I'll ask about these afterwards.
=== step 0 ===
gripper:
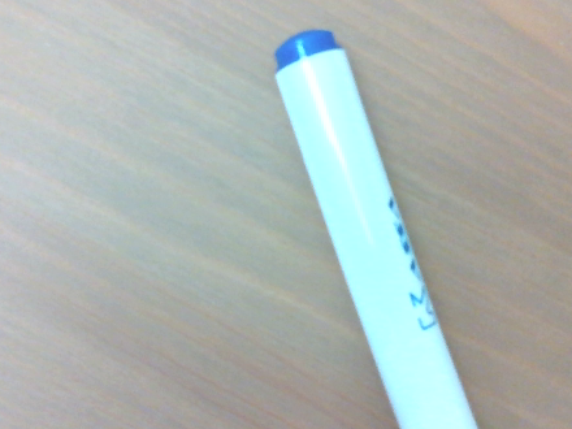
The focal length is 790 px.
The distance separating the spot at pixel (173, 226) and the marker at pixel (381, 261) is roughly 4.6 cm.
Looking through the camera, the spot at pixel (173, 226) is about 17.3 cm away.
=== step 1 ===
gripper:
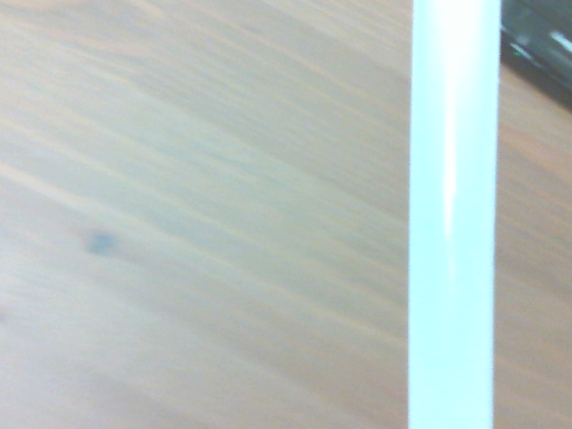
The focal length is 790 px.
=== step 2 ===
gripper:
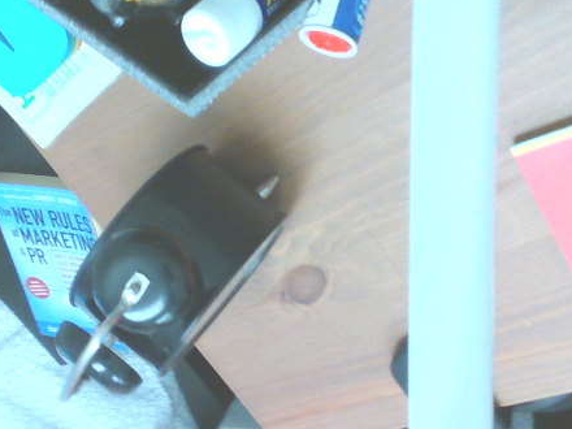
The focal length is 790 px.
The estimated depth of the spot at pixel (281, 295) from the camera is 41.9 cm.
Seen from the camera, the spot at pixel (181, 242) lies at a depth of 31.4 cm.
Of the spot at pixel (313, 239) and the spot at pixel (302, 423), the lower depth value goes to the spot at pixel (313, 239).
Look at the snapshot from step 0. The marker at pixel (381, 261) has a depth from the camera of 16.7 cm.
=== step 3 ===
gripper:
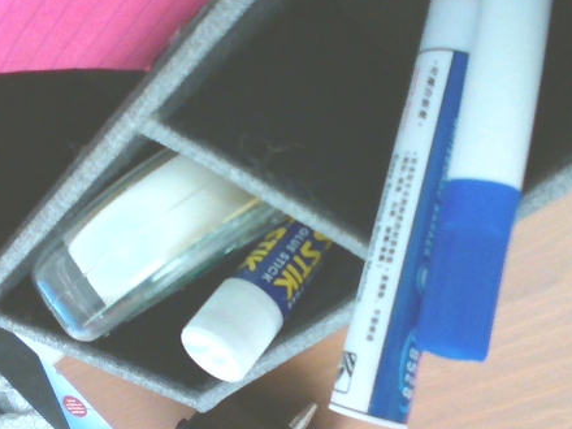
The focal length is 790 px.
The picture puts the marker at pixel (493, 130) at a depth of 15.2 cm.
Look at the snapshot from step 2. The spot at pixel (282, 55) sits 34.4 cm from the camera.
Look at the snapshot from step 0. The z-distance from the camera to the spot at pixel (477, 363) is 17.8 cm.
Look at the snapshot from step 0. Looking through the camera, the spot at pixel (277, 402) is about 17.5 cm away.
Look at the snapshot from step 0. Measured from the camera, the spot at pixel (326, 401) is 17.7 cm away.
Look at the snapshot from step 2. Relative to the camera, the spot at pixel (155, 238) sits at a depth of 30.7 cm.
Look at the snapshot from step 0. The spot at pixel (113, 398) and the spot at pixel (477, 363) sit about 8.1 cm from each other.
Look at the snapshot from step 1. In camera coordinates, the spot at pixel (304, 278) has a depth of 26.7 cm.
